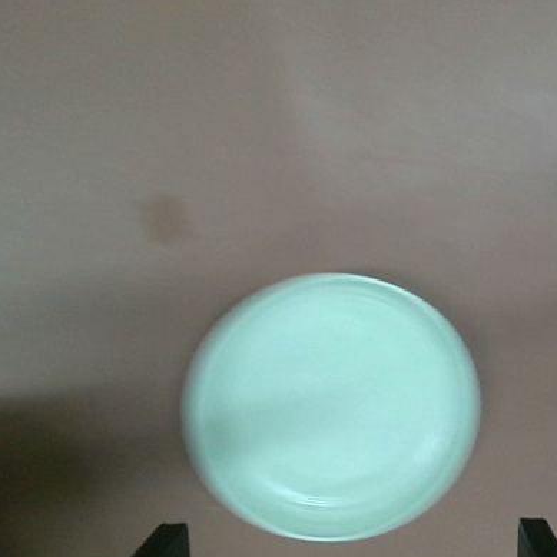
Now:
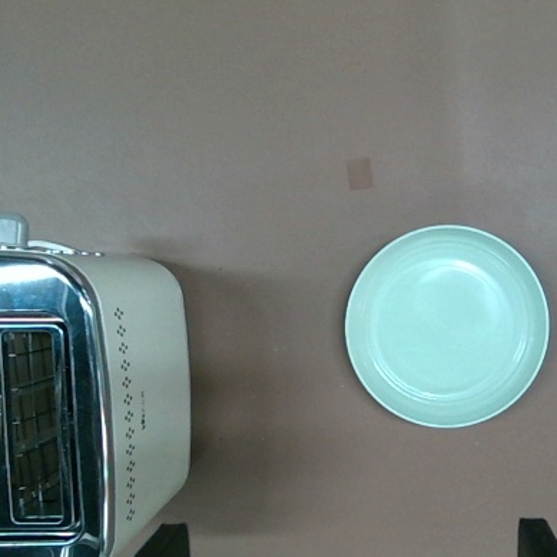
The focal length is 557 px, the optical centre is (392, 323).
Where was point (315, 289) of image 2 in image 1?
[142, 393]
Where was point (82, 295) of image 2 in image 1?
out of view
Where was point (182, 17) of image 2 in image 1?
out of view
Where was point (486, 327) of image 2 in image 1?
[390, 393]
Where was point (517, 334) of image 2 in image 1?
[433, 394]
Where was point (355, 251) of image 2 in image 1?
[187, 329]
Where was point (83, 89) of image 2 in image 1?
out of view
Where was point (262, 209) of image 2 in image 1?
[28, 298]
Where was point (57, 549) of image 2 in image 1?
out of view
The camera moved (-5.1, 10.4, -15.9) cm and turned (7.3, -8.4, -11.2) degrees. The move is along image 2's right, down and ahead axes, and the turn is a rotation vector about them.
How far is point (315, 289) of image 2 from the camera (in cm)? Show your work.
In image 1: (142, 393)
Lens distortion: small
Without the rotation = (142, 393) rotated by (-7.3, 8.4, 11.2) degrees = (216, 420)
Shift in y = 420 - 289 = 131 px
Pixels from centre = 420 - 323 = 97 px
Depth = (focal length · move down - pixels from centre · move ahead) / shift = (557 · 10.4 - 97 · (-15.9)) / 131 = (5792.8 - (-1542.3)) / 131 = 7335.1 / 131 = 56.0 cm
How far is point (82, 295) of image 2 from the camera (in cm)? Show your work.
In image 1: out of view, so can't triangulate
Depth by eye ≈ 38.1 cm
